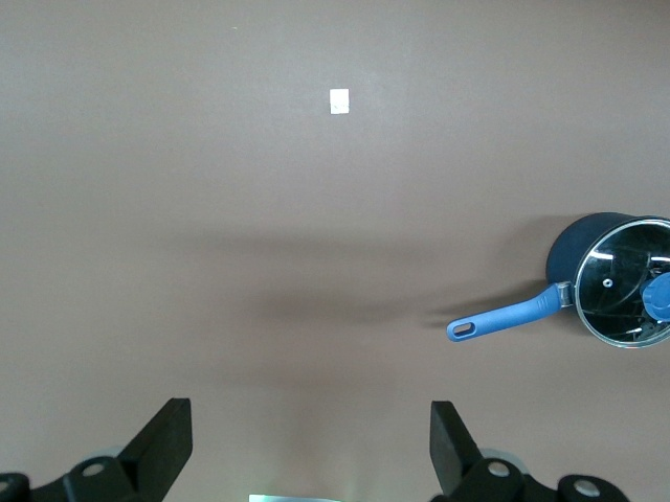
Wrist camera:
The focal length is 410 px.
Q: what depth is the spot at (307, 322) at
Tell me briefly.
A: Roughly 608 mm from the viewpoint.
Q: what depth is the spot at (45, 173) at
Tell me briefly.
A: Roughly 550 mm from the viewpoint.
Q: what depth is the spot at (306, 24) at
Tell me briefly.
A: Roughly 512 mm from the viewpoint.
Q: what depth is the spot at (389, 51) at
Tell me briefly.
A: Roughly 522 mm from the viewpoint.
Q: what depth is the spot at (170, 109) at
Tell me briefly.
A: Roughly 533 mm from the viewpoint.
Q: what depth is the spot at (580, 357) at
Tell me briefly.
A: Roughly 630 mm from the viewpoint.
